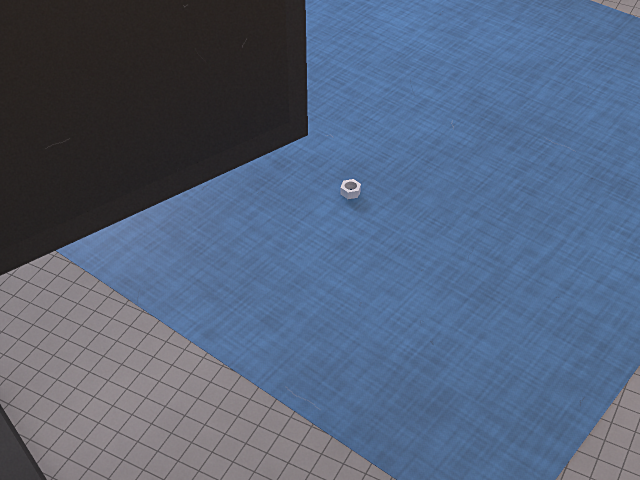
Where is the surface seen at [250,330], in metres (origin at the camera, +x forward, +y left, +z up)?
(0.452, 0.032, -0.041)

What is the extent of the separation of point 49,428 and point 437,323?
177mm

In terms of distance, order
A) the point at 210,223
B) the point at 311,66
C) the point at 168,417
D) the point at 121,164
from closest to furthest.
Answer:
the point at 121,164 < the point at 168,417 < the point at 210,223 < the point at 311,66

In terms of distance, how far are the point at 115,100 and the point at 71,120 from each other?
0.02 meters

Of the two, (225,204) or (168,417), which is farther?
(225,204)

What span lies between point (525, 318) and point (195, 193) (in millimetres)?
183

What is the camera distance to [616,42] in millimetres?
620

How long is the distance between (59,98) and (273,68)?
83mm

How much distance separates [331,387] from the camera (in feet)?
1.40

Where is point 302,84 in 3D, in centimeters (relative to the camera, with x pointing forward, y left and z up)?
(37.5, 0.7, 5.9)

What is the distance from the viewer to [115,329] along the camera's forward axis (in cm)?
45.3

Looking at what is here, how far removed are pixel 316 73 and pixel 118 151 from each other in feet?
0.91

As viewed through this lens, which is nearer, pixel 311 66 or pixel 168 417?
pixel 168 417

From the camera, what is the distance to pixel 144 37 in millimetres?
318

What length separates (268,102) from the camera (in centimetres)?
36.9

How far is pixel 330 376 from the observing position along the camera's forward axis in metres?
0.43

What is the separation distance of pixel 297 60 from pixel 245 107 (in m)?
0.03

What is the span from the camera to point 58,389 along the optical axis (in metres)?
0.43

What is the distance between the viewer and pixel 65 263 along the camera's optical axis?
1.588 feet

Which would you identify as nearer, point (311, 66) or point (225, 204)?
point (225, 204)

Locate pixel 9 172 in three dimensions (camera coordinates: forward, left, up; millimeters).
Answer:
(316, 99, 22)

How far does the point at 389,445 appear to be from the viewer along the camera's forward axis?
40.7cm

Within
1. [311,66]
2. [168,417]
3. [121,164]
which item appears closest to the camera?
[121,164]
